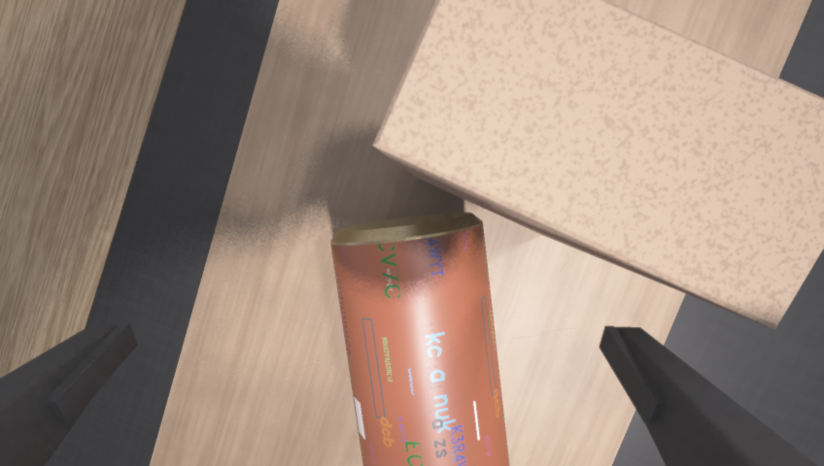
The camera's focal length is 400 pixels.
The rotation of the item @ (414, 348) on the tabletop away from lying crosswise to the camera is 83 deg.
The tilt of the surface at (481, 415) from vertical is 48 deg.
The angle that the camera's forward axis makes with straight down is 7 deg.
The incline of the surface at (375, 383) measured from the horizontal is 31 deg.
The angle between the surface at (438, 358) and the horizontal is 14 deg.
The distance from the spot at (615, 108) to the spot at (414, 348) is 10.9 cm.
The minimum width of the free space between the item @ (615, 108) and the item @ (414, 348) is 0.4 cm.
